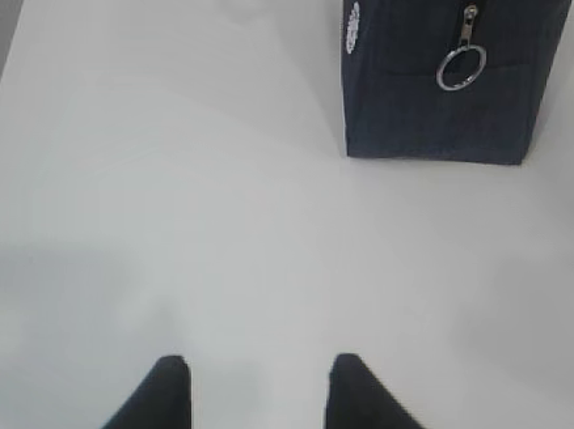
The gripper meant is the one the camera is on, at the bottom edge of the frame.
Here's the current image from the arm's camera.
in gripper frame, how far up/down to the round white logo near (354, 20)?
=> 5 cm up
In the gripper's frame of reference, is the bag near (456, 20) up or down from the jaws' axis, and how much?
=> 6 cm up
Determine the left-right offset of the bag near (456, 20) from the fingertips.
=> 11 cm to the right
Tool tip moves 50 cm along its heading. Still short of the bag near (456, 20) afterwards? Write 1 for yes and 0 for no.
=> 0
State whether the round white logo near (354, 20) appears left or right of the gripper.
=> right
